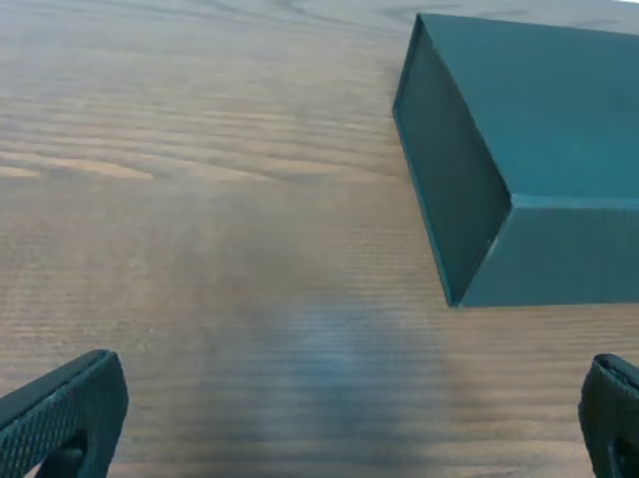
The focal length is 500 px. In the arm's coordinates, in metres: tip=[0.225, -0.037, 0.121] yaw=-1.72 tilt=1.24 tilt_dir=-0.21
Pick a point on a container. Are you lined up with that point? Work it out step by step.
Container: pixel (622, 157)
Where the gripper would land, going straight down: below the picture
Gap right in the picture ~ 0.141 m
Gap up in the picture ~ 0.144 m
Picture right, in the arm's axes = (cos(yaw), sin(yaw)) = (cos(-1.72), sin(-1.72)) = (-0.149, -0.989)
Picture up, in the arm's axes = (-sin(yaw), cos(yaw)) = (0.989, -0.149)
Move = gap right * picture right + gap up * picture up = 0.141 * (-0.149, -0.989) + 0.144 * (0.989, -0.149) = (0.121, -0.161) m
Target = tip + move = (0.225, -0.037) + (0.121, -0.161) = (0.346, -0.198) m
Length of the move = sqrt(0.121**2 + (-0.161)**2) = 0.201 m
Lined up (within 0.02 m)? 0.201 >= 0.02, so no
